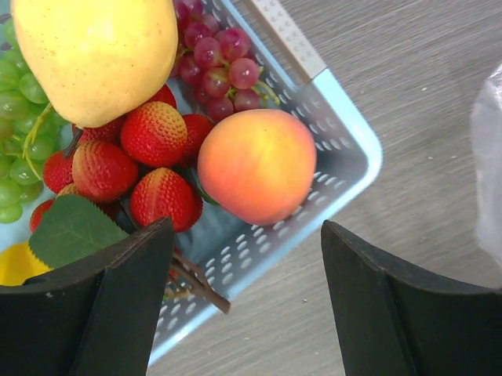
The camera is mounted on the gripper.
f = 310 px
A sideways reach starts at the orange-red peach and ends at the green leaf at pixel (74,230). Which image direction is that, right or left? Left.
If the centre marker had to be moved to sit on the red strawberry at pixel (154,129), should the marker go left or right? Left.
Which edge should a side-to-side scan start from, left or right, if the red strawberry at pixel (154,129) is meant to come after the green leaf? Left.
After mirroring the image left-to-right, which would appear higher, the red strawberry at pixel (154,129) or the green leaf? The red strawberry.
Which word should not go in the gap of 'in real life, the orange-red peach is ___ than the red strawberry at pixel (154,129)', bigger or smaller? Smaller.
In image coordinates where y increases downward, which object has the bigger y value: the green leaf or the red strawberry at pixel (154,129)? The green leaf.
